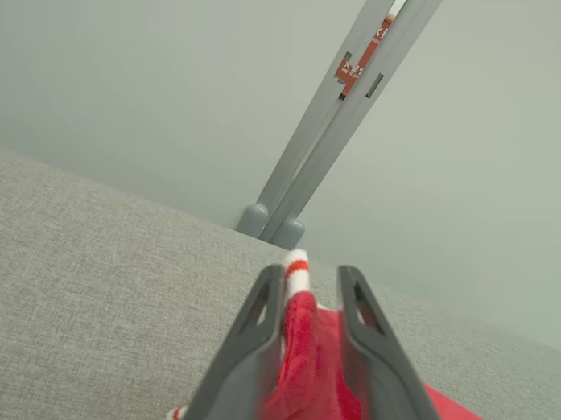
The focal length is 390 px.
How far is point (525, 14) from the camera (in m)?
0.492
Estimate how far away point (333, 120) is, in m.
0.569
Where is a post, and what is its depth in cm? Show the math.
Pixel: (311, 154)
Edge pixels: (317, 89), (364, 117)
Apparent span = sqrt((364 - 317)^2 + (117 - 89)^2) = 55 px
Actual span: about 8.0 cm
Distance from the camera = focal length * actual span / apparent span = 390 * 8.0 / 55 = 56.7 cm
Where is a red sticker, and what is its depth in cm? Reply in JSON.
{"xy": [352, 71], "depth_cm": 52.6}
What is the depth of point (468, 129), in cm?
59.0
